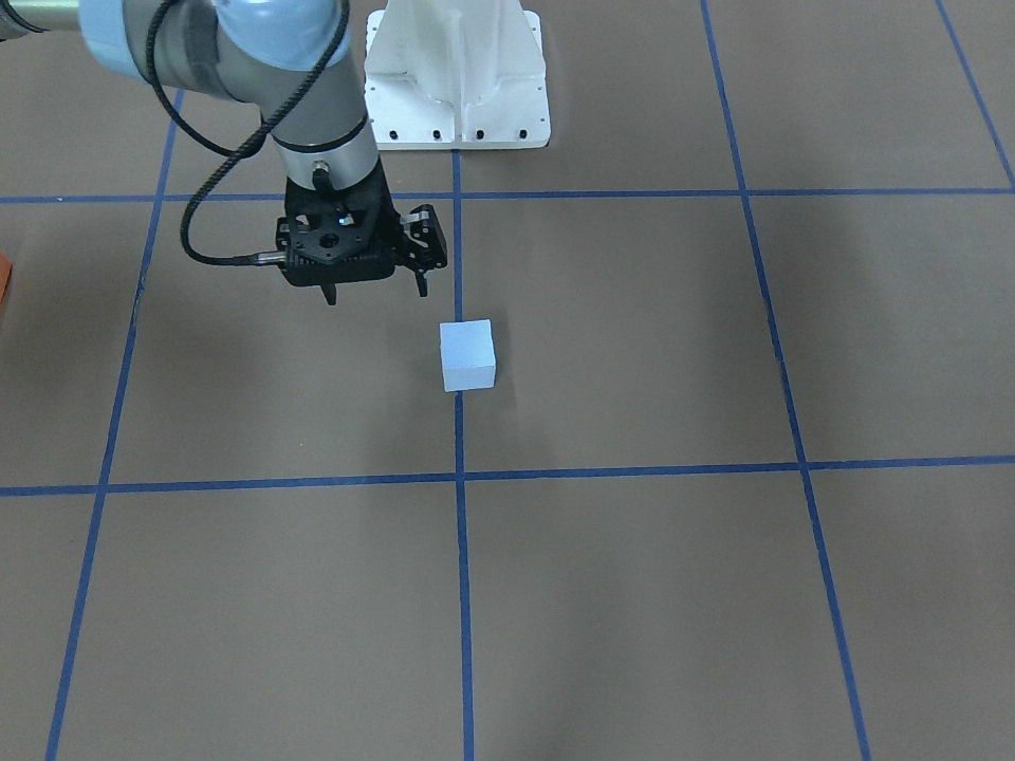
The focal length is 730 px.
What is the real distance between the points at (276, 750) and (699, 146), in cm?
93.2
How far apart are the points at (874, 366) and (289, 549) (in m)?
0.739
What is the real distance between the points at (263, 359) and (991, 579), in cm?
87.3
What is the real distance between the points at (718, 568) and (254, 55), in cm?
66.5
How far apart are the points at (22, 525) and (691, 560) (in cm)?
72.8
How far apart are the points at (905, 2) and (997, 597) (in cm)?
95.5
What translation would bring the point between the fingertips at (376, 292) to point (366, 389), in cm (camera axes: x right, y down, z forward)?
-3.9, 9.9, 14.1
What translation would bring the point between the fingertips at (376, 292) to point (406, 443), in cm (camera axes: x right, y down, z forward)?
1.4, 16.1, 11.4
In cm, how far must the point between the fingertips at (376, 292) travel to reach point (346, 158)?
20.6
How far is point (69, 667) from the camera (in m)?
0.735
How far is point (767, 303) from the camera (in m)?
0.952
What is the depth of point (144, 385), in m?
0.860
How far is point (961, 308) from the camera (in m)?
0.966
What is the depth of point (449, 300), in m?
0.927
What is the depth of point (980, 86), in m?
1.131
